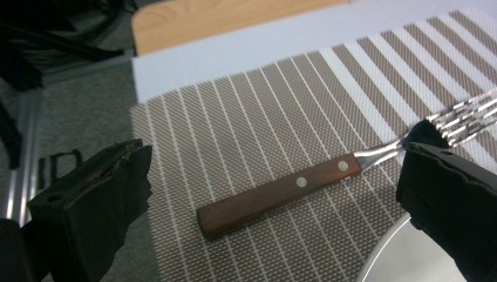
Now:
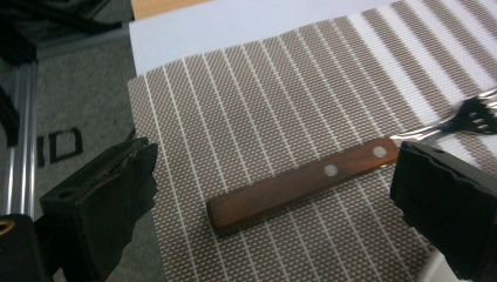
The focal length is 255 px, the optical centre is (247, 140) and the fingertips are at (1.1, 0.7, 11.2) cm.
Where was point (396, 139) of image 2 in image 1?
[359, 155]
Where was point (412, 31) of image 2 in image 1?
[373, 63]
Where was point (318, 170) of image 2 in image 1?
[291, 182]
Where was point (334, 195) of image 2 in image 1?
[306, 204]
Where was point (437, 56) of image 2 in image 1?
[395, 85]
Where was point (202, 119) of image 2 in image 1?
[194, 140]
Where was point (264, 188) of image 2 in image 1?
[245, 197]
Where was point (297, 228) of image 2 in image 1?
[274, 232]
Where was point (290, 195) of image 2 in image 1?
[267, 203]
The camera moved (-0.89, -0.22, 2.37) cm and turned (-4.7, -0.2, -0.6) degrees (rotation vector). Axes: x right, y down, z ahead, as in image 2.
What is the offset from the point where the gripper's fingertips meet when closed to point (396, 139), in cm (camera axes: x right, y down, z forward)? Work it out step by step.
Same point in image 1: (359, 155)
Lens distortion: small
With the camera's turn undone = (359, 155) rotated by (4.7, 0.2, 0.6) degrees = (360, 135)
Disparity in x = 360 - 396 = -36 px
Pixels from centre = 360 - 247 = 113 px
Depth = (focal length * move right - pixels from centre * move ahead) / disparity = (255 * (-0.89) - 113 * 2.37) / (-36) = (-226.95 - 267.81) / (-36) = -494.76 / (-36) = 13.7 cm
Right of the camera = (x - centre x) * depth / focal length = (396 - 247) * 13.7 / 255 = 8.0 cm
Down from the camera = (y - centre y) * depth / focal length = (139 - 140) * 13.7 / 255 = -0.1 cm
From the fingertips = (right, down, depth) - fingertips = (8.0, -0.1, 13.7) - (1.1, 0.7, 11.2) = (6.9, -0.8, 2.5) cm
If I closed now, would that point be between the fingertips? no
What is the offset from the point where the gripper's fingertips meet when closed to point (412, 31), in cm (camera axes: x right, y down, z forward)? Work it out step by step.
Same point in image 1: (373, 63)
Lens distortion: small
With the camera's turn undone = (373, 63) rotated by (4.7, 0.2, 0.6) degrees = (379, 41)
Disparity in x = 379 - 412 = -33 px
Pixels from centre = 379 - 247 = 132 px
Depth = (focal length * move right - pixels from centre * move ahead) / disparity = (255 * (-0.89) - 132 * 2.37) / (-33) = (-226.95 - 312.84) / (-33) = -539.79 / (-33) = 16.4 cm
Right of the camera = (x - centre x) * depth / focal length = (412 - 247) * 16.4 / 255 = 10.6 cm
Down from the camera = (y - centre y) * depth / focal length = (31 - 140) * 16.4 / 255 = -7.0 cm
From the fingertips = (right, down, depth) - fingertips = (10.6, -7.0, 16.4) - (1.1, 0.7, 11.2) = (9.5, -7.7, 5.2) cm
If I closed now, would that point be between the fingertips? no
